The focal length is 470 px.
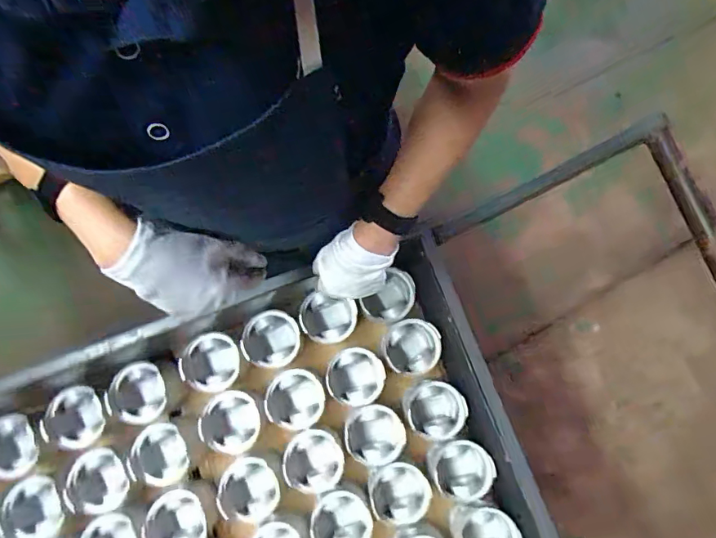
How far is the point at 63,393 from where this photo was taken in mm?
876

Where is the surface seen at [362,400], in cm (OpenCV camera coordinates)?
(0.8, 24.4, 88.4)

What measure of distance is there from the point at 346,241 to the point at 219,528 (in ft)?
2.328

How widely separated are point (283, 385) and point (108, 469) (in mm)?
383

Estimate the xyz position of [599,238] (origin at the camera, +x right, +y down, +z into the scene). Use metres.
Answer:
(0.802, -0.102, 1.575)

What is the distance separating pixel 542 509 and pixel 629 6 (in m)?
1.970

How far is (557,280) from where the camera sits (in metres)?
1.597

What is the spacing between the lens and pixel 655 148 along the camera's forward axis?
0.603 meters

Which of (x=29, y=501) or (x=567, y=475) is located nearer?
(x=29, y=501)

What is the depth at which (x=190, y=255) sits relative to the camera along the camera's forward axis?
17.48 inches

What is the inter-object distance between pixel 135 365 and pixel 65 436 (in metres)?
0.194

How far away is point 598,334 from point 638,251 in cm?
30.0

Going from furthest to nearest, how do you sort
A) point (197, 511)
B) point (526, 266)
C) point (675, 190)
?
point (526, 266) > point (197, 511) > point (675, 190)

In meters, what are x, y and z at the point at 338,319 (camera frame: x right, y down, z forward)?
(-0.039, 0.100, 0.946)

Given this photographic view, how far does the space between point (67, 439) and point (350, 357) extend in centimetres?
55.6

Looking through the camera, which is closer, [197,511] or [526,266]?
[197,511]

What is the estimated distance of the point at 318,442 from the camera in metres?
0.895

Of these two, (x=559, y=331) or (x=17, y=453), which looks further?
(x=559, y=331)

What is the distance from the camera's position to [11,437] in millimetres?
911

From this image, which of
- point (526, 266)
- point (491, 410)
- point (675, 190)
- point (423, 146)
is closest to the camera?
point (423, 146)

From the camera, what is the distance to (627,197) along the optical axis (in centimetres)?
155.5

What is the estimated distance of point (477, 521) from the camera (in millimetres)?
862

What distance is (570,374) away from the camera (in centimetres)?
153.2
